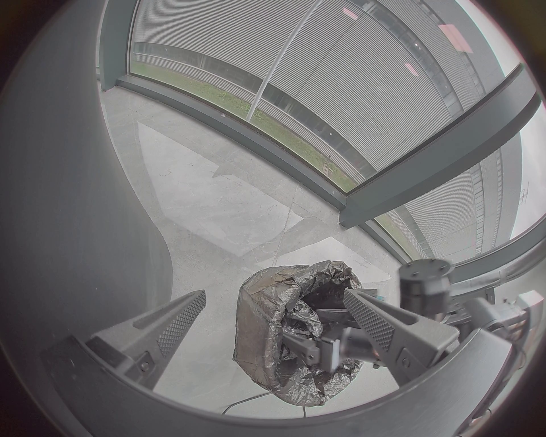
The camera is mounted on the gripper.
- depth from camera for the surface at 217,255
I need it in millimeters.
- 376 millimeters
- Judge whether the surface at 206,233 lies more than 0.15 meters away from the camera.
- Yes
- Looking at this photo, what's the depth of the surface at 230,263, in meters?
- 0.385 meters
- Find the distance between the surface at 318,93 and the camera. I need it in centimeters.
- 38.9 centimeters
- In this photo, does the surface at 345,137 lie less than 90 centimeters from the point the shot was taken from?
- Yes
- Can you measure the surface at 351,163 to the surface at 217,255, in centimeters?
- 64.1 centimeters
